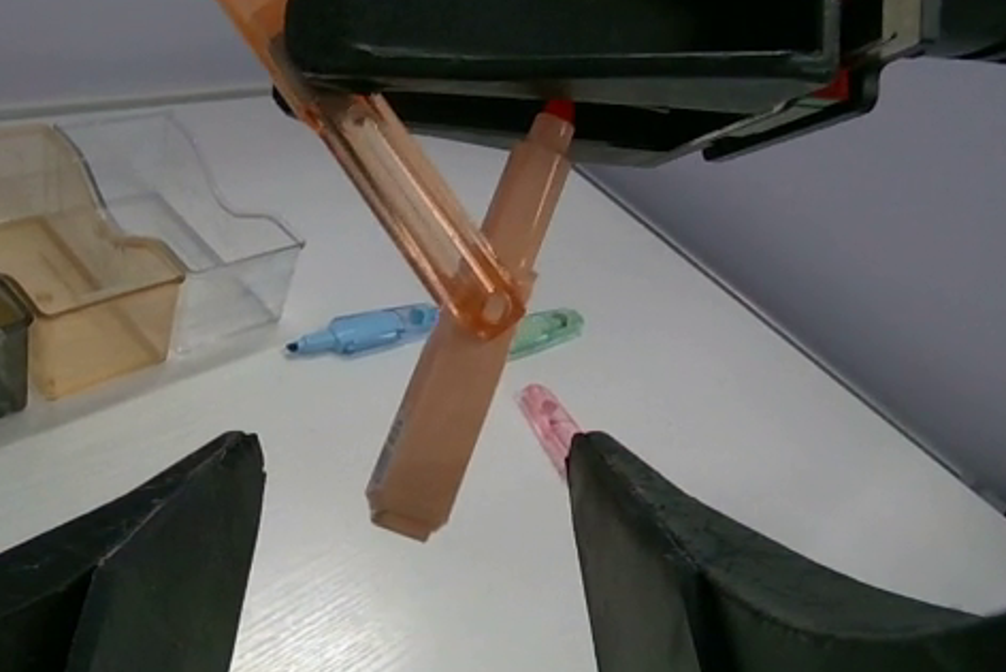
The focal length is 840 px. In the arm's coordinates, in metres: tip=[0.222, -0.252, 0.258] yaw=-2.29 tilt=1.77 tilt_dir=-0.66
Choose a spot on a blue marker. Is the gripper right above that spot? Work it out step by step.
Blue marker: pixel (369, 331)
Spot straight below the gripper: (411, 445)
Error right in the picture: about 0.024 m (as if seen from straight overhead; perspective puts the point's pixel left of the landing spot)
Error up in the picture: about 0.322 m
Picture right, in the arm's axes = (cos(yaw), sin(yaw)) = (cos(-2.29), sin(-2.29)) = (-0.659, -0.752)
Picture up, in the arm's axes = (-sin(yaw), cos(yaw)) = (0.752, -0.659)
Move = error right * picture right + error up * picture up = 0.024 * (-0.659, -0.752) + 0.322 * (0.752, -0.659) = (0.226, -0.230) m
Target = tip + move = (0.222, -0.252) + (0.226, -0.230) = (0.448, -0.482) m
Length of the move = sqrt(0.226^2 + (-0.230)^2) = 0.322 m
Lined up (within 0.02 m)? 0.322 >= 0.02, so no
